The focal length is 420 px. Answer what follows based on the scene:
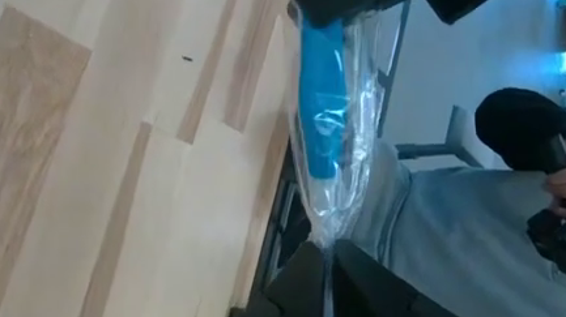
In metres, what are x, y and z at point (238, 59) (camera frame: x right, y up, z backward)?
(-0.035, 0.078, -0.339)

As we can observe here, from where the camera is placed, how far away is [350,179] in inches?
3.86

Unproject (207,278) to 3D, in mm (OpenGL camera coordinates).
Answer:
(-58, -92, -320)

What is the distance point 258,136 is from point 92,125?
13.8 centimetres

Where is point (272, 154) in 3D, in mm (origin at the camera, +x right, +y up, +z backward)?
(-9, 3, -371)

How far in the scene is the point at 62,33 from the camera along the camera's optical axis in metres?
0.242

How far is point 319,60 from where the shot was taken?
0.310ft

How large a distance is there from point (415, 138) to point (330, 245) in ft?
8.235

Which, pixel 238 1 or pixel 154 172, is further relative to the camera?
pixel 238 1

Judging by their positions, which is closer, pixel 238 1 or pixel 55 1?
pixel 55 1

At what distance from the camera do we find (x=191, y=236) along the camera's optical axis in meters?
0.308

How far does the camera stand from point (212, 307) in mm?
324

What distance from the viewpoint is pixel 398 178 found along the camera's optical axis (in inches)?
36.57

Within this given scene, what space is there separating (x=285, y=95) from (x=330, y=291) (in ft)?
0.992

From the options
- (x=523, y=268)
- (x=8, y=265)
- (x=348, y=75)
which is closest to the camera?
(x=348, y=75)

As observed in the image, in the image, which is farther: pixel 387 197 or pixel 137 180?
pixel 387 197

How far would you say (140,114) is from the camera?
27.8cm

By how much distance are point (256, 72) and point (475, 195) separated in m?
0.659

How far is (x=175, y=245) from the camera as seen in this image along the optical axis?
299 millimetres

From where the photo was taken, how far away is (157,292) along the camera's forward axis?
28.8 centimetres

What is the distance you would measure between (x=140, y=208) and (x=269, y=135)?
0.133 metres

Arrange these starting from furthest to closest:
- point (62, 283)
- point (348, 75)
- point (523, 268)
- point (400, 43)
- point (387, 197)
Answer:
point (400, 43) → point (387, 197) → point (523, 268) → point (62, 283) → point (348, 75)
